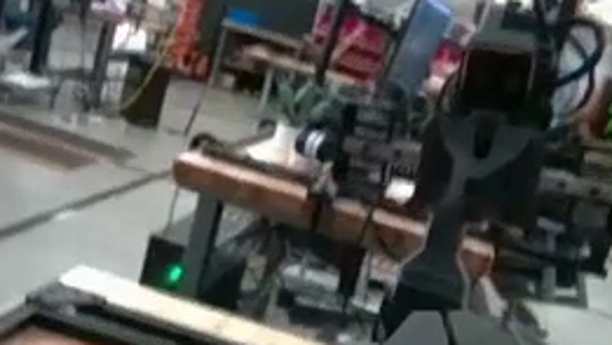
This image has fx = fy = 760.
The depth of the spot at pixel <26, 137> is 5.25 m.
Seen from the camera, the spot at pixel <160, 285> lies at a depth of 2.29 m.
The photo places the spot at pixel <132, 186> at a depth of 4.77 m.
